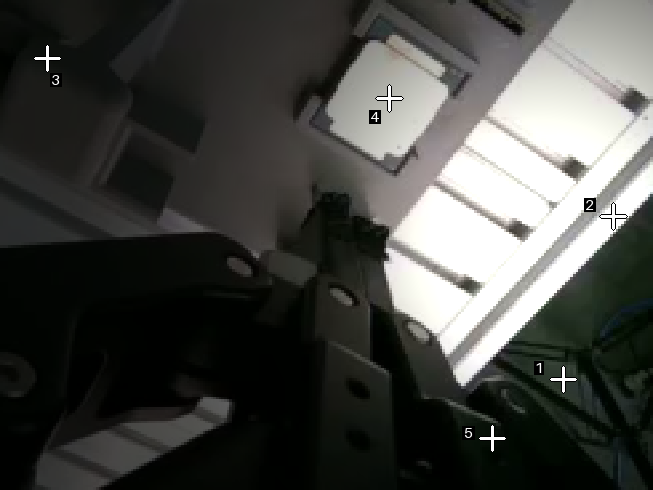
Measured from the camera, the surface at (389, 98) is 30.6 centimeters away.
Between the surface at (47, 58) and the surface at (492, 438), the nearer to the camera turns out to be the surface at (492, 438).
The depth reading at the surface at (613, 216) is 36.1 centimeters.
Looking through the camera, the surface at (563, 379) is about 138.4 centimeters away.
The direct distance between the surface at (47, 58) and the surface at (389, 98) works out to 16.6 centimeters.
